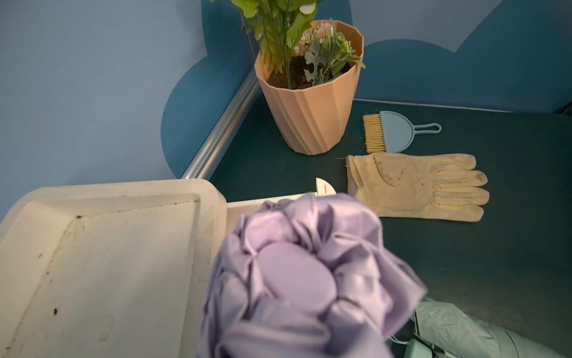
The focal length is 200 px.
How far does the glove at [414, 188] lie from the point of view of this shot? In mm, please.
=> It's about 393mm away.
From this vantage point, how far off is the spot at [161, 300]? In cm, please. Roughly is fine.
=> 16cm, roughly.
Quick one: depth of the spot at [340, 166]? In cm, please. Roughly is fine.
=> Estimated at 45cm.
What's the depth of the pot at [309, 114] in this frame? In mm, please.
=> 359mm.
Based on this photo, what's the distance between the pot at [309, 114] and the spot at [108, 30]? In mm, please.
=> ~313mm
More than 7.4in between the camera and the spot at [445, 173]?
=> yes
